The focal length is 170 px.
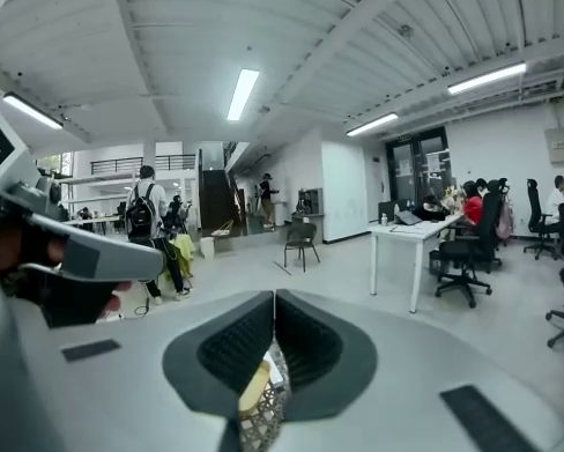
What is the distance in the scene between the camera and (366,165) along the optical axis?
425.0 centimetres

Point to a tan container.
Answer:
[253, 382]

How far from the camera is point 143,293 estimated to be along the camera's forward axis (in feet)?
6.244

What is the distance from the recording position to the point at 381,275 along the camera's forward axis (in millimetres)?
2164

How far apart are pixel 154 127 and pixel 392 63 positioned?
4.356 metres

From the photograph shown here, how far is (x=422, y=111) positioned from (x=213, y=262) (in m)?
5.221

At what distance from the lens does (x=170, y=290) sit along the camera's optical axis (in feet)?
6.689

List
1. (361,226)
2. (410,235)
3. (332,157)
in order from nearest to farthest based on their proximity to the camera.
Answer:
(410,235)
(332,157)
(361,226)

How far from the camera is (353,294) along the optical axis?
6.137ft

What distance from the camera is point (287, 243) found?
9.380 feet

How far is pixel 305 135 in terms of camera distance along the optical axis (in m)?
4.000

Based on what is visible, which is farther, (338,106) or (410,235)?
(338,106)

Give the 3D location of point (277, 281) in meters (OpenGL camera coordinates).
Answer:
(-0.052, -0.760, -2.348)

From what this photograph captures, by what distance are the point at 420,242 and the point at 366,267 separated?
4.513 feet

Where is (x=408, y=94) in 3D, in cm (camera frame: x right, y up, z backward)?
(228.6, 223.7, -215.9)

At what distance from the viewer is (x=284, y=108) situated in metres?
2.621

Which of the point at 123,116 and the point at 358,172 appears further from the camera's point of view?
the point at 358,172

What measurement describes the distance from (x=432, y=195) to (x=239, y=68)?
3.184 metres
